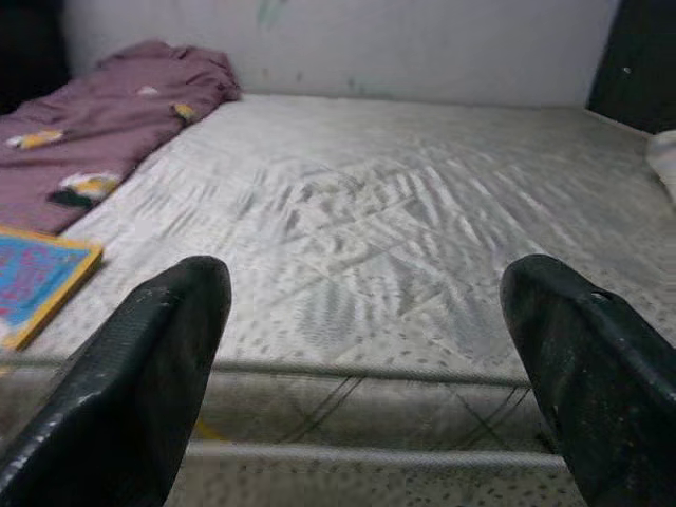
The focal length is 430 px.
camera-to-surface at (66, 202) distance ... 0.618 metres
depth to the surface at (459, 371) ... 0.378 metres
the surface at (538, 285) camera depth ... 0.085 metres
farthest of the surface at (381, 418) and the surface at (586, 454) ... the surface at (381, 418)
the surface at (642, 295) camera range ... 0.495 metres
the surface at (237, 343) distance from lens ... 0.396 metres
